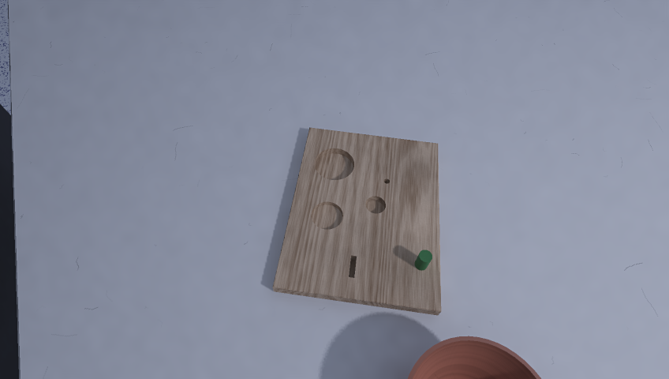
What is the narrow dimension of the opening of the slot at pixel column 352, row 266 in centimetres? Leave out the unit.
0.4
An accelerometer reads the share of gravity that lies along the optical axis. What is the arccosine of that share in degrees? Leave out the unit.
34
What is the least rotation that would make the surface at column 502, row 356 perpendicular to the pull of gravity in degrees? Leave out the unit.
68
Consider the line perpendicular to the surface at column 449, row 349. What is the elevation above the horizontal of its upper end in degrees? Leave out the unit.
22
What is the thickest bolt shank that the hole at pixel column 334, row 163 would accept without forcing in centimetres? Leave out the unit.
3.3
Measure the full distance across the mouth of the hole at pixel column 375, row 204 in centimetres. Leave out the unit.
1.6
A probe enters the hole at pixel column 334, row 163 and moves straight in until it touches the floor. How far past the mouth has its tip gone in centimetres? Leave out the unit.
0.7
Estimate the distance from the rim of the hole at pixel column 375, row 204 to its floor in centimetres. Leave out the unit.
0.7
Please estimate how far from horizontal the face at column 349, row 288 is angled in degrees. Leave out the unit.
0
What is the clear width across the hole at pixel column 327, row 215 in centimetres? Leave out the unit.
2.4
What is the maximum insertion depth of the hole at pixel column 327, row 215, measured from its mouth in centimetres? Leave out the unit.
0.5
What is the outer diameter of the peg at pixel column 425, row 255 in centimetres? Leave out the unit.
0.9
